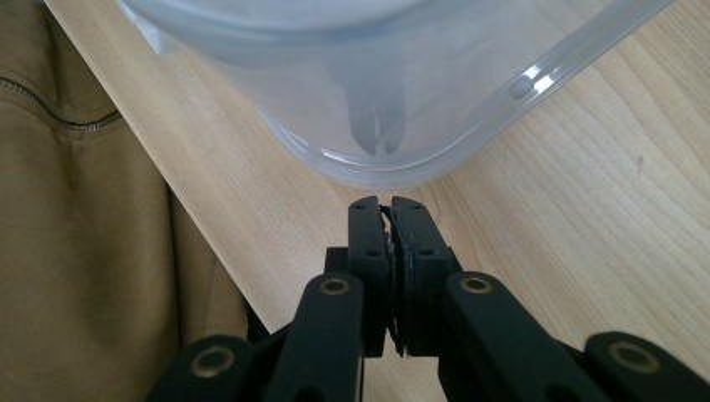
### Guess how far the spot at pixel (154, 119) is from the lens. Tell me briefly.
About 9.0 in from the camera.

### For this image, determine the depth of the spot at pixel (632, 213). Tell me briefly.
7.3 in from the camera.

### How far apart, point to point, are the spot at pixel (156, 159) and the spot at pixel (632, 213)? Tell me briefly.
Best guess: 10.7 in.

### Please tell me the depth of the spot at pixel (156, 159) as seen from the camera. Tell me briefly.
Its depth is about 9.0 in.

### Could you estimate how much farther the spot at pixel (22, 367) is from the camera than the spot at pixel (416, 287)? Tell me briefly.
Something like 4.0 in.

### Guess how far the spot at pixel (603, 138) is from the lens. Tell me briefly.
I'd say 7.5 in.

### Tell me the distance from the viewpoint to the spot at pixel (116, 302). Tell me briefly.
Around 8.5 in.

